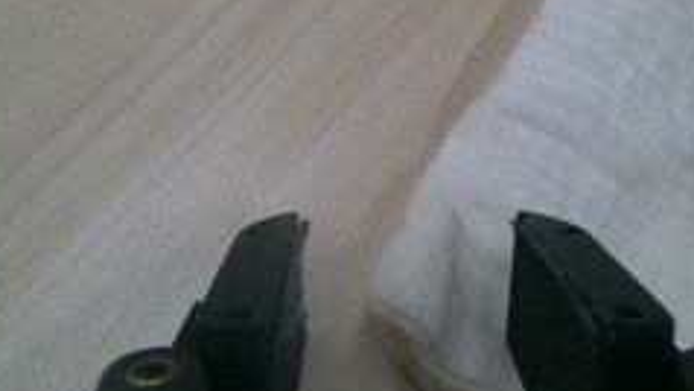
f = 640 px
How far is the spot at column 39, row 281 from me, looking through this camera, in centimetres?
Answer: 10.5
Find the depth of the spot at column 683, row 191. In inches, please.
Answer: 5.7
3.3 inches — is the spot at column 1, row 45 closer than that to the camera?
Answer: no
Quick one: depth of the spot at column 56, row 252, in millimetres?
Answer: 108
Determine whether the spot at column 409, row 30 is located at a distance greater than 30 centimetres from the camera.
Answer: no
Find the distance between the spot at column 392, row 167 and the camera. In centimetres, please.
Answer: 13.0
